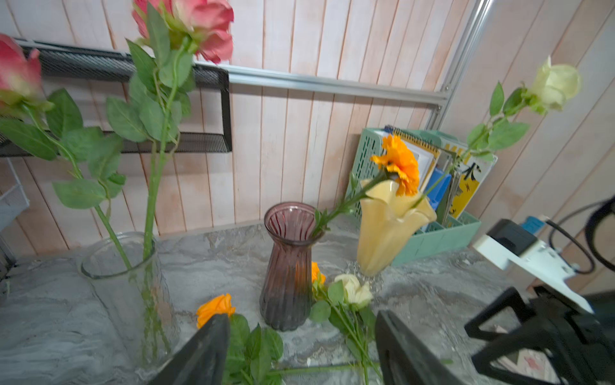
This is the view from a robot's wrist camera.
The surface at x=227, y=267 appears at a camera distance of 0.503m.
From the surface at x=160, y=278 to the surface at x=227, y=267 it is 0.216m.
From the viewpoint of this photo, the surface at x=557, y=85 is 0.339m away.
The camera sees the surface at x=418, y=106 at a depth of 0.735m.
